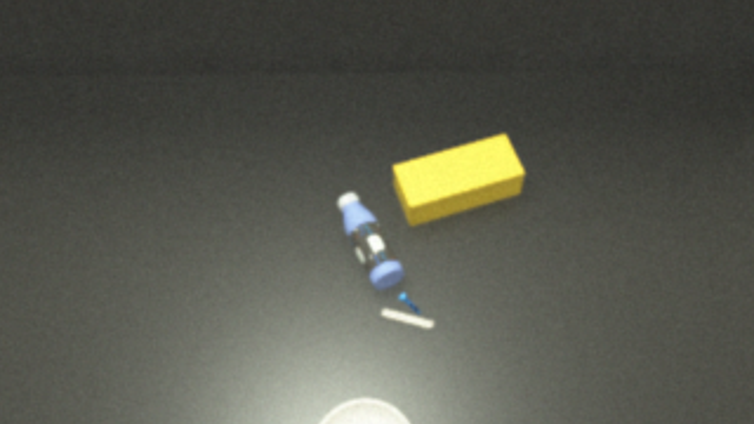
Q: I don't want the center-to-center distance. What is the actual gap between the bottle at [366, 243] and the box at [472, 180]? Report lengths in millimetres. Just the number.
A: 47
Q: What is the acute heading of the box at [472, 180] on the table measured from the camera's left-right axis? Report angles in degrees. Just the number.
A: 18
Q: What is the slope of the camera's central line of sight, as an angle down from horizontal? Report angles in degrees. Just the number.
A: 58
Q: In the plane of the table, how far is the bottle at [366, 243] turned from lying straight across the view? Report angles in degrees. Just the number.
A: 65
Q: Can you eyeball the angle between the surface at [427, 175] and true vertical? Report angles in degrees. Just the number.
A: 90
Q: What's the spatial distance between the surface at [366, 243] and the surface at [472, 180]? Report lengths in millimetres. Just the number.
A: 181
